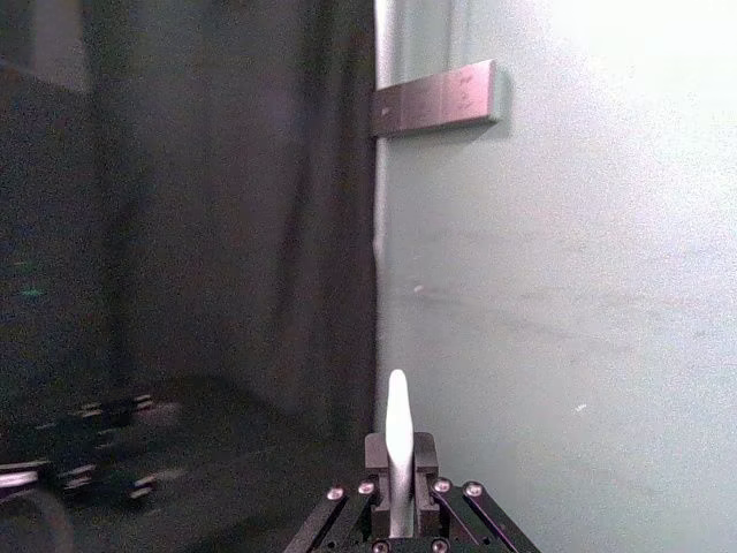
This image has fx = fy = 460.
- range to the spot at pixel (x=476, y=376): 79.1 centimetres
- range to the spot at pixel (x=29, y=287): 67.8 centimetres
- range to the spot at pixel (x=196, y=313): 82.8 centimetres
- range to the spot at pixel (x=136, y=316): 77.3 centimetres
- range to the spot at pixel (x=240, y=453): 57.3 centimetres
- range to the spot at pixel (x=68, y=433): 35.0 centimetres
